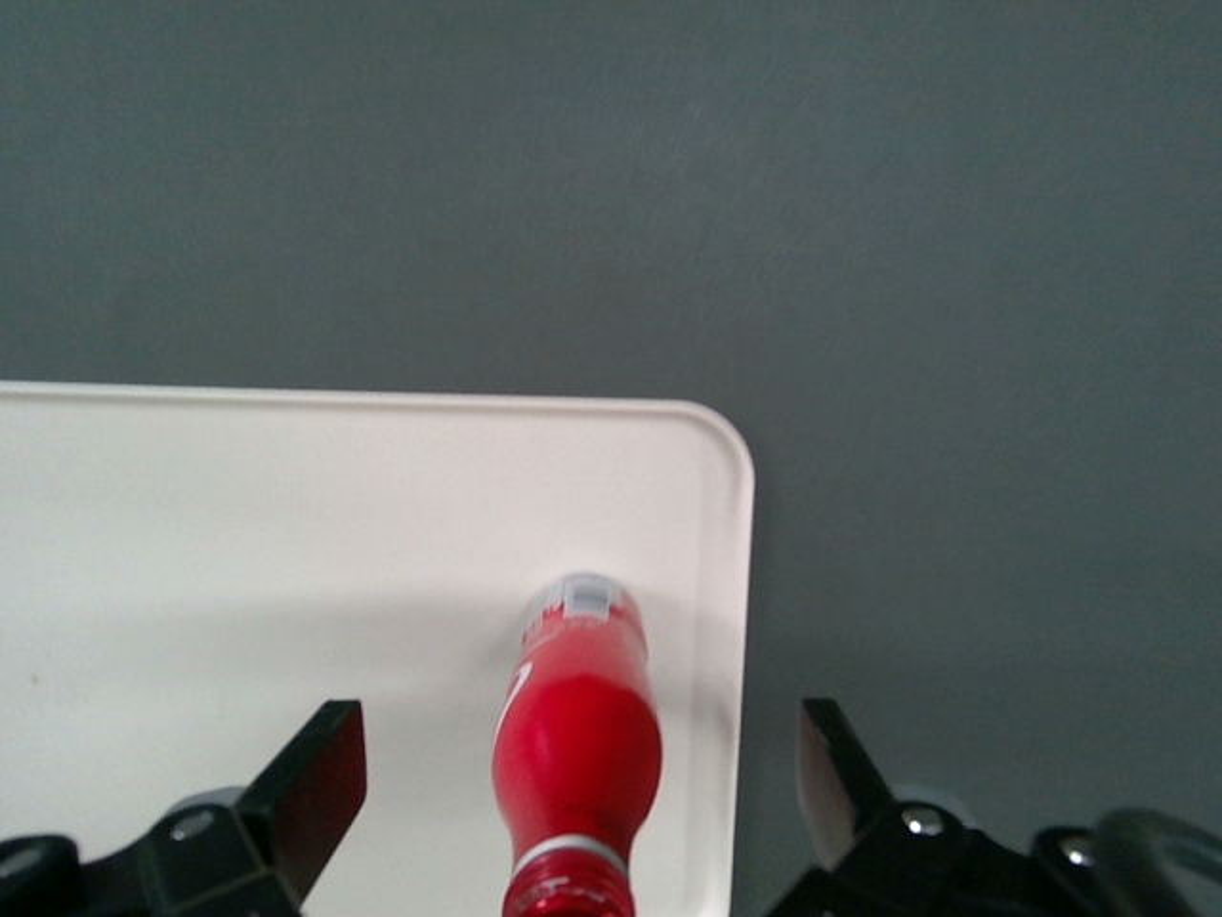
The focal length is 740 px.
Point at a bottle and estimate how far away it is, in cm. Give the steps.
Position in the image: (579, 740)
Endpoints: (495, 746), (659, 746)
Apparent size = 659 - 495 = 164 px
Actual size ~ 4.2 cm
Depth = focal length * actual size / apparent size = 740 * 4.2 / 164 = 19.0 cm
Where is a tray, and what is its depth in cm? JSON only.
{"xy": [226, 562], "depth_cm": 29.7}
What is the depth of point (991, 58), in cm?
28.8
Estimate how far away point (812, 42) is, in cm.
28.4
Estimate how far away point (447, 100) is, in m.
0.28
